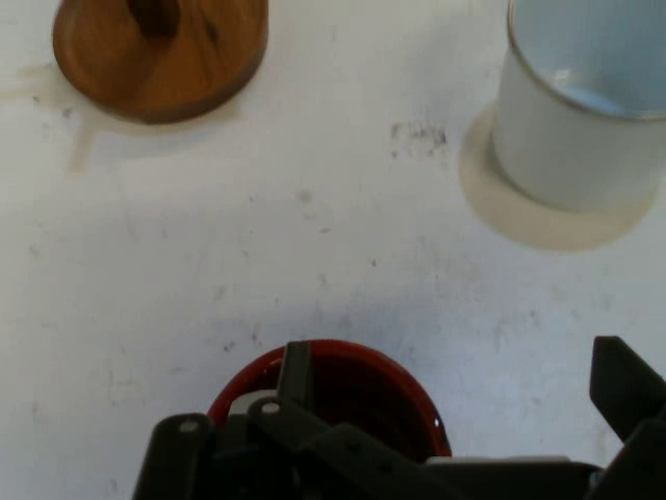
1. Which is closer: the white enamel mug located at column 584, row 115, the spot at column 14, row 211? Tell me briefly.
The white enamel mug located at column 584, row 115 sits closer.
2. How far is the spot at column 333, row 67 from me, looking through this camera? Tell me briefly.
Its depth is about 16.4 in.
3. Could you work out the distance between the white enamel mug located at column 584, row 115 and the spot at column 333, row 67? Tell me briefly.
Best guess: 7.5 in.
4. How far apart, point to point, are the spot at column 128, row 297 and the spot at column 14, row 211? Tell me briefly.
My estimate is 4.1 in.
5. Is the spot at column 197, row 391 further away from the camera than the spot at column 171, row 83?
No.
6. More than 6 in between the camera and the spot at column 142, row 202?
Yes.
7. Taking 30 in as the threshold, is the spot at column 128, row 297 beyond it from the camera?
No.
